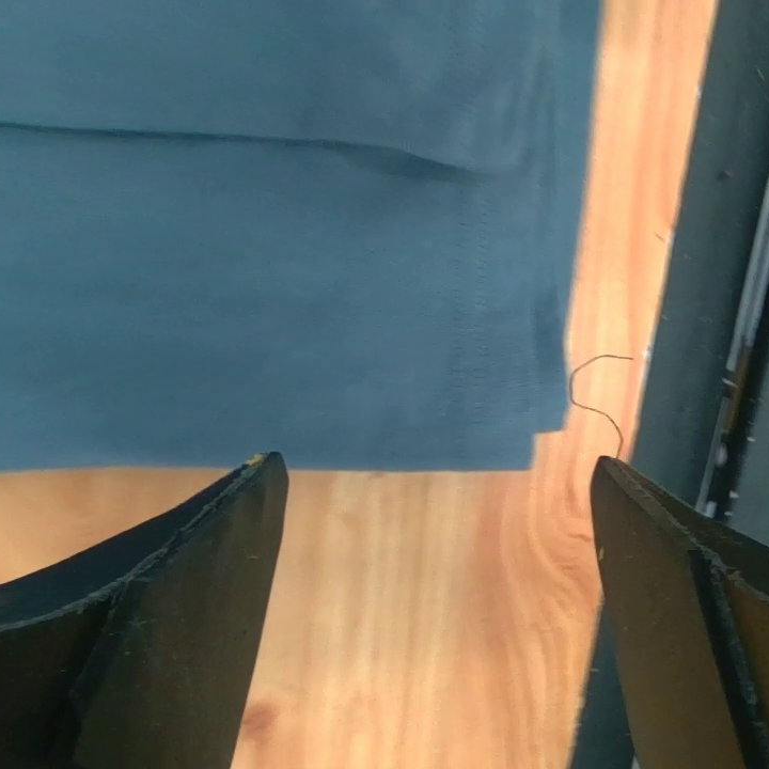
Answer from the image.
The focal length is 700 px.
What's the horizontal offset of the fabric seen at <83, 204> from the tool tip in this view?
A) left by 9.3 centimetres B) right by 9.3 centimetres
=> A) left by 9.3 centimetres
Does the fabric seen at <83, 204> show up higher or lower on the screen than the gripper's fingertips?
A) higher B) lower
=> A) higher
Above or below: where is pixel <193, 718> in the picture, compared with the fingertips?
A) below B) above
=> A) below
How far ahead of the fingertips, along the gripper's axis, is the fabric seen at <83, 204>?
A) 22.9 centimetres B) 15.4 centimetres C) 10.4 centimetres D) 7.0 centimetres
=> D) 7.0 centimetres
